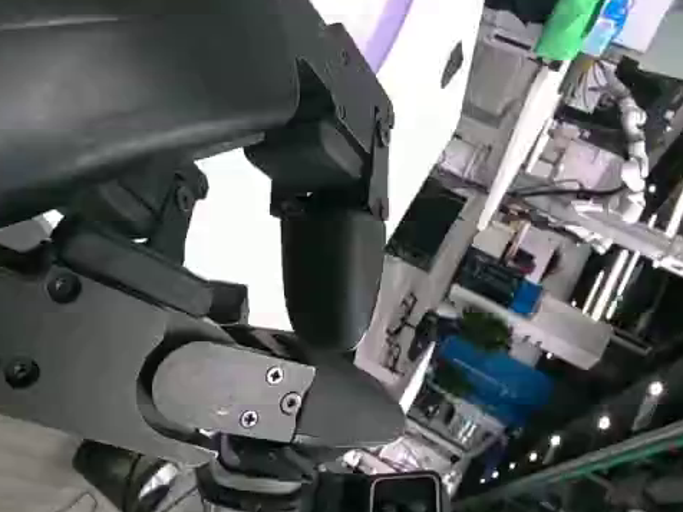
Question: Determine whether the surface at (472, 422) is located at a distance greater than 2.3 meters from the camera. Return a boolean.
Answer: true

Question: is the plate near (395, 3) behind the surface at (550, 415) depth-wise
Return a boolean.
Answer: false

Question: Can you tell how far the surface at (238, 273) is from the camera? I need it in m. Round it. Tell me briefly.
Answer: Close to 0.4 meters.

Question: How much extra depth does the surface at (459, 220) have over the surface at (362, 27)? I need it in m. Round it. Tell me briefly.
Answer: About 2.2 meters further away.

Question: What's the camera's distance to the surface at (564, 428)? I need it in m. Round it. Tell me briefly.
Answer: That's 4.6 meters.

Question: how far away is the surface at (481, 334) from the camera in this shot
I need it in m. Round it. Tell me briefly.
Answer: About 4.9 meters.

